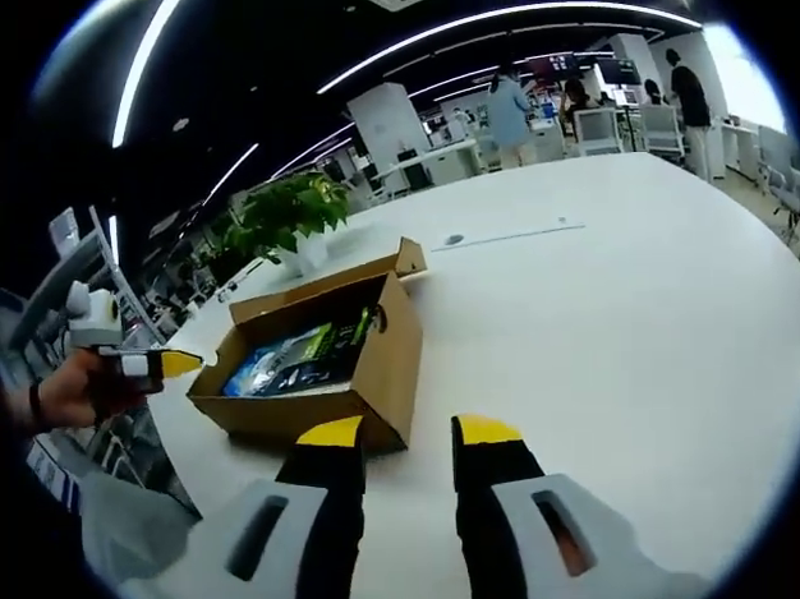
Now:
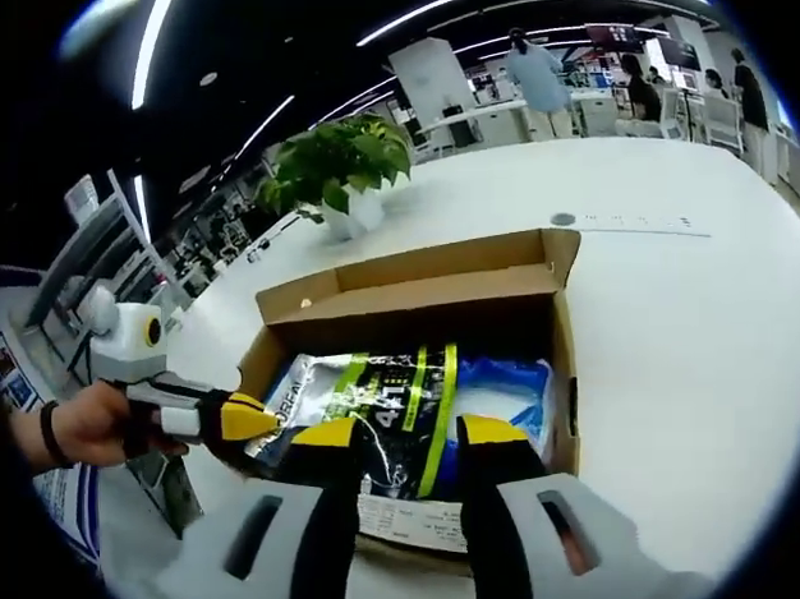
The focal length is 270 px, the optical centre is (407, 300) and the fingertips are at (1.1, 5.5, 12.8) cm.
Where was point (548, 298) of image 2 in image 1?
[384, 278]
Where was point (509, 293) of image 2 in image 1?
[360, 279]
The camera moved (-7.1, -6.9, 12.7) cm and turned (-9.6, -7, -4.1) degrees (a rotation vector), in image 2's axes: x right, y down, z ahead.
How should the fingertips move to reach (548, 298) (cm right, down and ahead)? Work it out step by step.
Same point in image 1: (384, 278)
Lens distortion: too large to triangulate
Depth ≈ 14.7 cm
Right of the camera ≈ 8.5 cm
Down from the camera ≈ -0.1 cm
Offset = (right, down, depth) - fingertips = (8.5, -0.1, 14.7) - (1.1, 5.5, 12.8) = (7.4, -5.6, 1.9) cm
Between the fingers? no
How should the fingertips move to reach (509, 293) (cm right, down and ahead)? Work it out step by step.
Same point in image 1: (360, 279)
Lens distortion: small
With the camera's turn undone = (360, 279) rotated by (9.6, 7, 4.1) degrees = (396, 231)
Parallax in x = 396 - 509 = -113 px
Pixels from centre = 396 - 407 = -11 px
Depth = (focal length * move right - pixels from centre * move ahead) / parallax = (270 * (-7.1) - (-11) * 12.7) / (-113) = (-1917 - (-139.7)) / (-113) = -1777.3 / (-113) = 15.7 cm
Right of the camera ≈ 6.3 cm
Down from the camera ≈ -0.4 cm
Offset = (right, down, depth) - fingertips = (6.3, -0.4, 15.7) - (1.1, 5.5, 12.8) = (5.2, -5.9, 2.9) cm
Between the fingers? no
